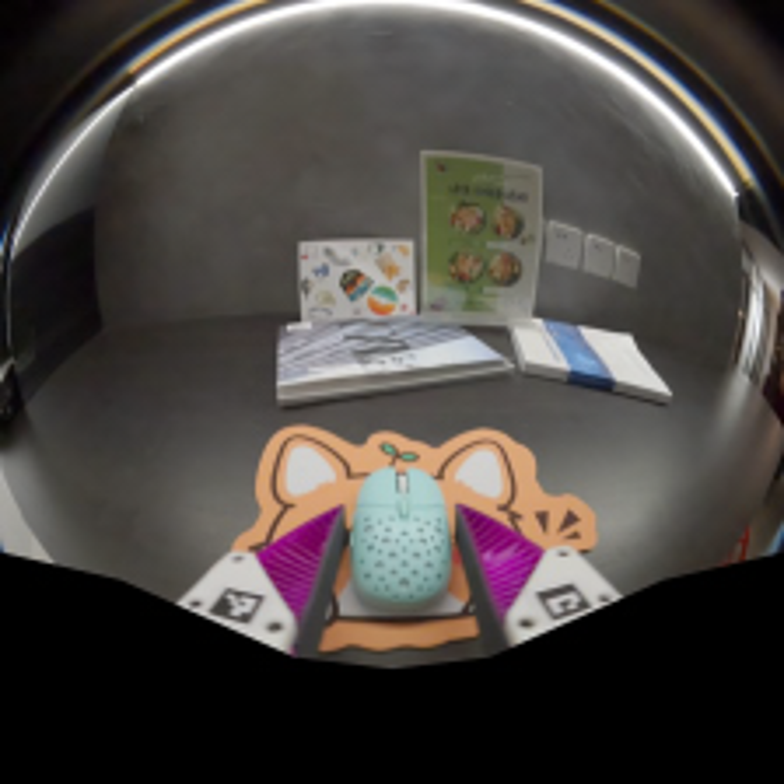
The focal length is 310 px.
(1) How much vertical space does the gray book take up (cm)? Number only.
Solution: 2.3
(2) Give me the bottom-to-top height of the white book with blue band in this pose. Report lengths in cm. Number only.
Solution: 3.1
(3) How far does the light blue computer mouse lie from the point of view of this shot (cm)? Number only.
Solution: 14.2
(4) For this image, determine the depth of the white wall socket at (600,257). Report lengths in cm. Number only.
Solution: 51.6
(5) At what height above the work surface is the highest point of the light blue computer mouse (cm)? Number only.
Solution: 4.1
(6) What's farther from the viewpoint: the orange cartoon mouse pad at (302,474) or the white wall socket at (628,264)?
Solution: white wall socket
